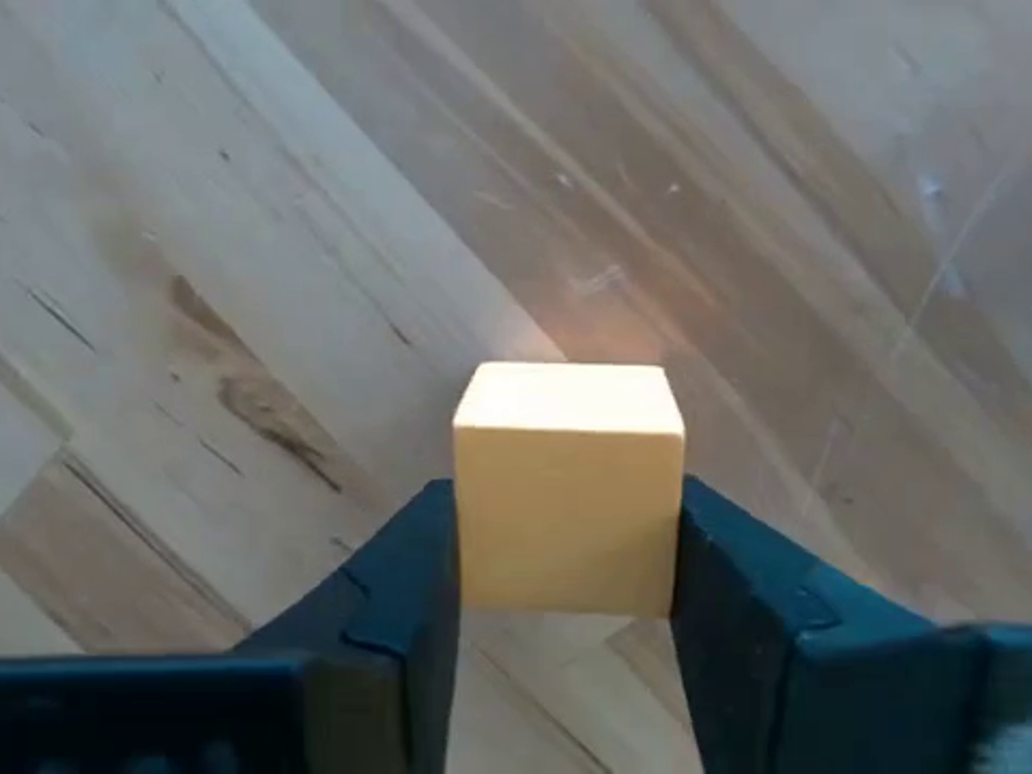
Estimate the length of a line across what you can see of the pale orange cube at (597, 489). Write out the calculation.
True size ≈ 3.0 cm
Edges: (457, 486), (680, 492)
Apparent size = √((680 - 457)² + (492 - 486)²) = 223 px
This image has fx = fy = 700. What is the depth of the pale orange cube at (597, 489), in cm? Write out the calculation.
Depth = focal length × true size / apparent size = 700 × 3.0 / 223 = 9.4 cm
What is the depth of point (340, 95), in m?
0.115
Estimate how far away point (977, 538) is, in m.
0.115
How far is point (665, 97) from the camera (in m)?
0.106
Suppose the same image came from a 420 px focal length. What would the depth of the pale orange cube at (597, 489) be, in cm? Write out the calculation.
Depth = focal length × true size / apparent size = 420 × 3.0 / 223 = 5.7 cm
